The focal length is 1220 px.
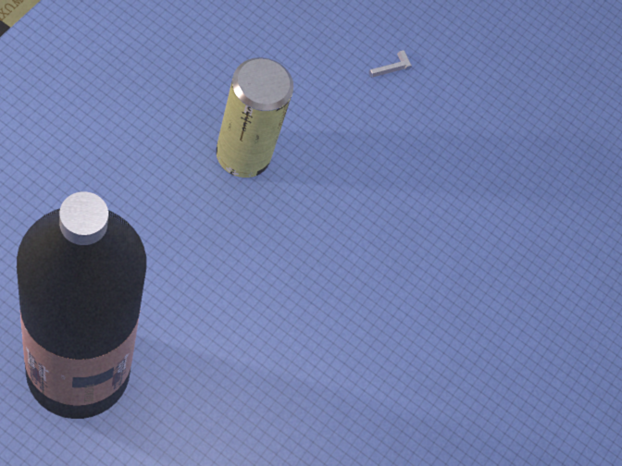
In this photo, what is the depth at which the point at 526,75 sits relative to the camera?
1261 millimetres

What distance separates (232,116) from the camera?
1.065m

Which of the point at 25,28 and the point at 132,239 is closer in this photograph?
the point at 132,239

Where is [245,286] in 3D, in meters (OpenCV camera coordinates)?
(-0.059, 0.048, 1.105)

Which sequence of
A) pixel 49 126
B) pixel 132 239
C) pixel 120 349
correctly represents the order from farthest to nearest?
pixel 49 126 > pixel 120 349 > pixel 132 239

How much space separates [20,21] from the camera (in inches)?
46.35

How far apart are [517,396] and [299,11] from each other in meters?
0.446

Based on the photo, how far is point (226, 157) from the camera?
112.6cm

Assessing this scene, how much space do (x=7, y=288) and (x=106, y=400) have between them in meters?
0.142

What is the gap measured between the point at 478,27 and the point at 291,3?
200 millimetres

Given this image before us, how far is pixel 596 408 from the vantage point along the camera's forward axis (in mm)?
1117

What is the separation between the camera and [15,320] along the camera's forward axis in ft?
3.452

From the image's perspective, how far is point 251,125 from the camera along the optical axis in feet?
3.470

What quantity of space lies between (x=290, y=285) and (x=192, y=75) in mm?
236

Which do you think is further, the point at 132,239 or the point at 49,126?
the point at 49,126

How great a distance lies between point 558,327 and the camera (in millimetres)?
1145

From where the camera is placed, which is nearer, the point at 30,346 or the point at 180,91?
the point at 30,346

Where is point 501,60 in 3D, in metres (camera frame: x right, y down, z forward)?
(0.198, -0.179, 1.263)

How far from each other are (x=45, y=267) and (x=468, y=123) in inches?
21.81

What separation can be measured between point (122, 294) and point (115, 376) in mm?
160

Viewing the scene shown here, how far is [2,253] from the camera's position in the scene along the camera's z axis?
3.528ft

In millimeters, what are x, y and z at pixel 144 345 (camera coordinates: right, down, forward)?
(-145, 98, 1064)

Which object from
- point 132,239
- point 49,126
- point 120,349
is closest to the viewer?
point 132,239
